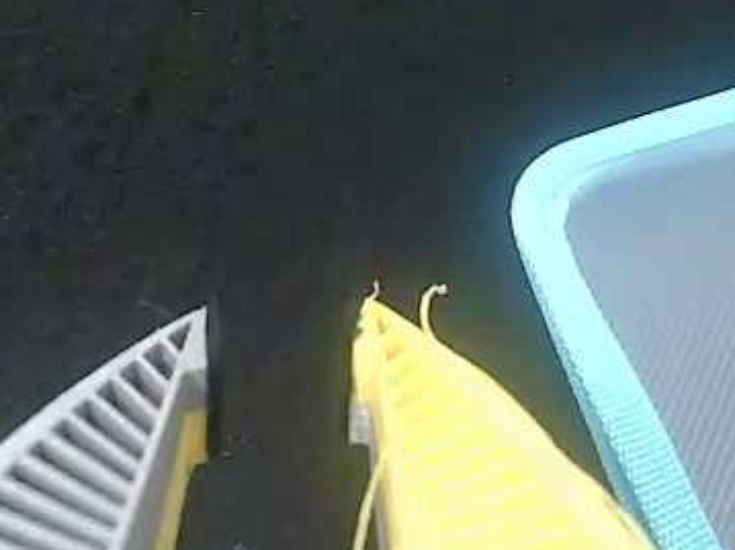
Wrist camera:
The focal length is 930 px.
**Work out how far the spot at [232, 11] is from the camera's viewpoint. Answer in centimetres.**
25.5 cm from the camera.

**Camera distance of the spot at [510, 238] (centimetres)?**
About 22.8 cm.

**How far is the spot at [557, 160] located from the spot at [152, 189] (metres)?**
approx 0.100 m

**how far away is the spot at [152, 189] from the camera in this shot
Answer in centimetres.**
It's 22.7 cm away.

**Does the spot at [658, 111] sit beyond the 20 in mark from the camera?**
Nope

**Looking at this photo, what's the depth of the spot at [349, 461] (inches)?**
Depth: 7.9 in.

